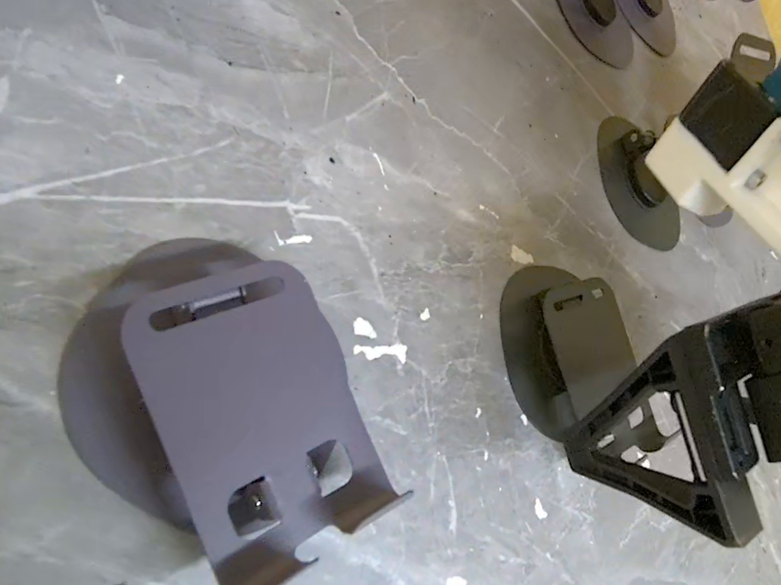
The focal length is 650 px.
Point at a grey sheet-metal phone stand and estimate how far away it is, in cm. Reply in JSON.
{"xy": [206, 394], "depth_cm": 17.9}
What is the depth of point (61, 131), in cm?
19.0
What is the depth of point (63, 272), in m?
0.180
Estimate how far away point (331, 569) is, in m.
0.210
